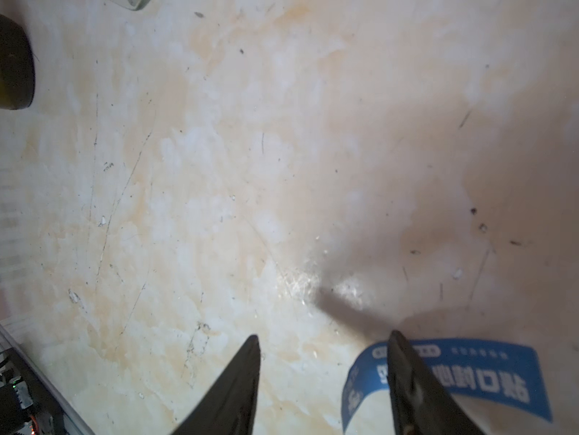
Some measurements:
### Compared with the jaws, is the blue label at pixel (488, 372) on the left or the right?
right

